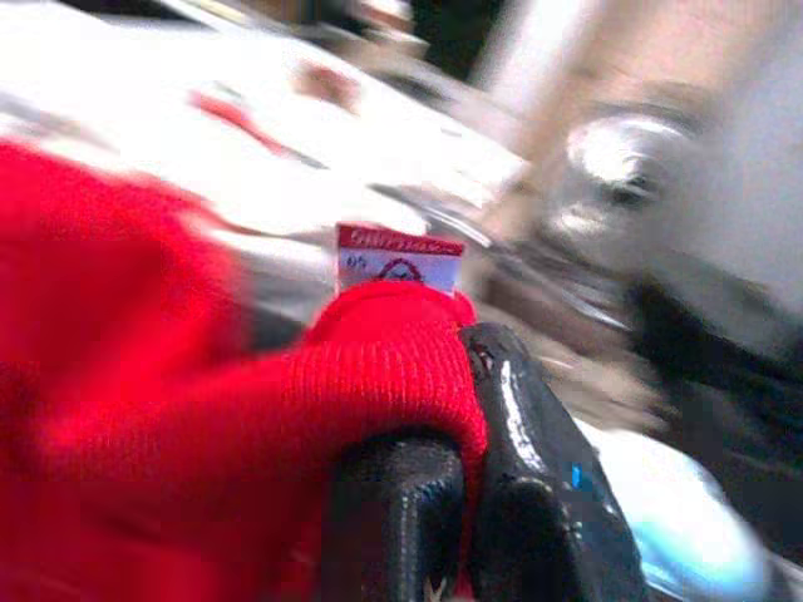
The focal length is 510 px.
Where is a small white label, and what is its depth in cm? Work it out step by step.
Location: (398, 257)
Edges: (339, 257), (461, 261)
Apparent size = sqrt((461 - 339)^2 + (261 - 257)^2) = 122 px
Actual size: about 2.6 cm
Distance from the camera = focal length * actual size / apparent size = 510 * 2.6 / 122 = 10.9 cm
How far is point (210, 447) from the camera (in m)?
0.064
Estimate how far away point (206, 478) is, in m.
0.065
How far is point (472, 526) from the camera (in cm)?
6.1
